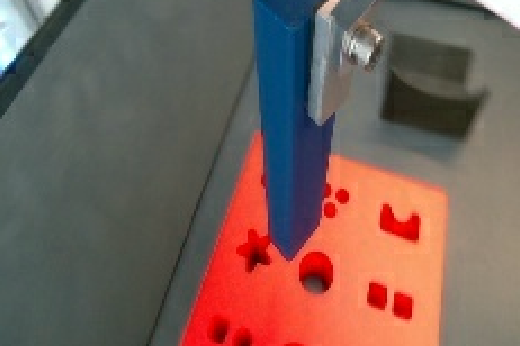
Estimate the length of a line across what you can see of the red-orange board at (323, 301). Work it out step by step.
Real span ~ 22.5 cm
Opposite edges: (211, 266), (437, 337)
Span in pixels = sqrt((437 - 211)**2 + (337 - 266)**2) = 237 px
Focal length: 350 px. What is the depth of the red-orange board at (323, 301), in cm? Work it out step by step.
Distance = focal length * real span / span in pixels = 350 * 22.5 / 237 = 33.2 cm
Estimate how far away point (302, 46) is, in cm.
11.8
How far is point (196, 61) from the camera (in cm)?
48.4
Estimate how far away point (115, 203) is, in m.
0.38
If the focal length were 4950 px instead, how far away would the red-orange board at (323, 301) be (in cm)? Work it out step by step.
Distance = focal length * real span / span in pixels = 4950 * 22.5 / 237 = 469.9 cm
